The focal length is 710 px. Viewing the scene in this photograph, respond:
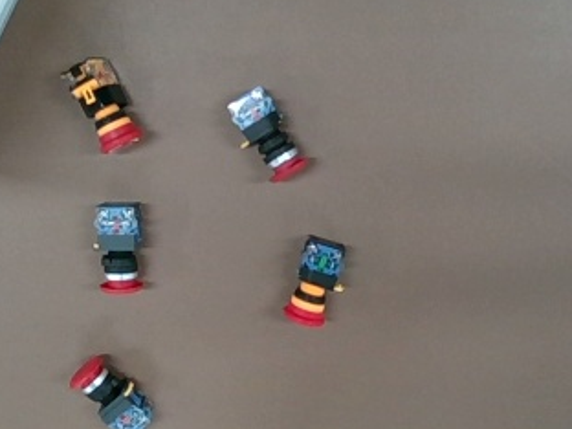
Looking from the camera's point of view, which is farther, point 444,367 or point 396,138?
point 444,367

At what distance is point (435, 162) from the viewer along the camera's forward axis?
0.629 m

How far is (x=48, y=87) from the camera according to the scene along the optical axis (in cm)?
61.6

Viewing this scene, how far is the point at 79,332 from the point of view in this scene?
0.659 meters

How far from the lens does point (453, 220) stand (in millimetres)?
640

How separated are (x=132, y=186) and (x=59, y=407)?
0.229m

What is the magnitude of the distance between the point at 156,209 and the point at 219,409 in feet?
0.659

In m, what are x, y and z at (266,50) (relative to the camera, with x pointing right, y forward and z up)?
(-0.017, 0.611, 0.140)

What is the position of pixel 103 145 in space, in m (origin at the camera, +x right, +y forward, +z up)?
(-0.153, 0.598, 0.057)

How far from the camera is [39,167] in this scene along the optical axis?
63.0 centimetres

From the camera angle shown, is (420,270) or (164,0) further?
(420,270)

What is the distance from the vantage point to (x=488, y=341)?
2.169ft

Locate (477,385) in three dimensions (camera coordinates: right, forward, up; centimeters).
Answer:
(18.2, 67.0, -16.3)

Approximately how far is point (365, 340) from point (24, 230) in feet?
1.074

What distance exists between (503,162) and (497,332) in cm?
16.0

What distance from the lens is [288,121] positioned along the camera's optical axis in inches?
24.50

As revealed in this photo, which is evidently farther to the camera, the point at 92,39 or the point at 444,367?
the point at 444,367

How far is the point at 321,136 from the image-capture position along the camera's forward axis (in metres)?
0.625

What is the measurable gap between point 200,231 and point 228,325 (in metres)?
0.092

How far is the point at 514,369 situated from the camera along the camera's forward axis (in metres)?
0.666

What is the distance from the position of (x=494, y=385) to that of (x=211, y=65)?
39.5 centimetres
